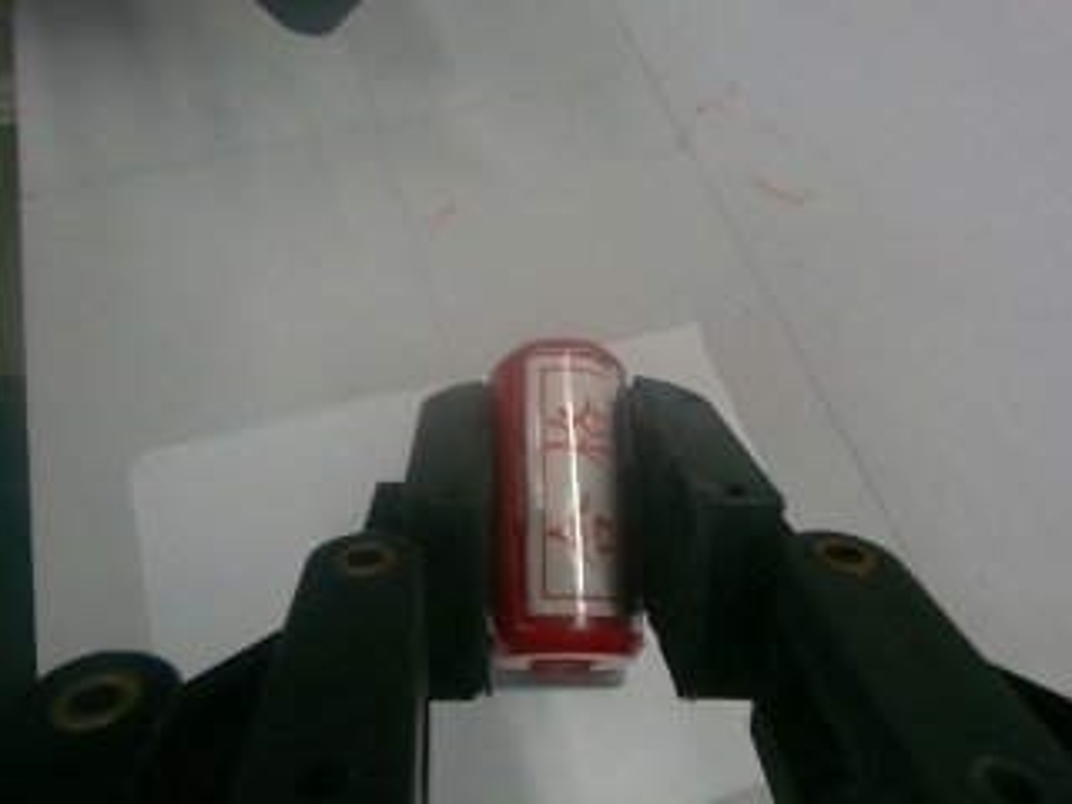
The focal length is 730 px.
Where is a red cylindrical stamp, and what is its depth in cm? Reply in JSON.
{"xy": [561, 594], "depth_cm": 8.2}
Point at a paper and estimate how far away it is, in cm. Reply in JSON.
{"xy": [252, 494], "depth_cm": 17.5}
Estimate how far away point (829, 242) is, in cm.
21.4
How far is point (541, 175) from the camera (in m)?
0.22
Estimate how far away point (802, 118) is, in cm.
23.4
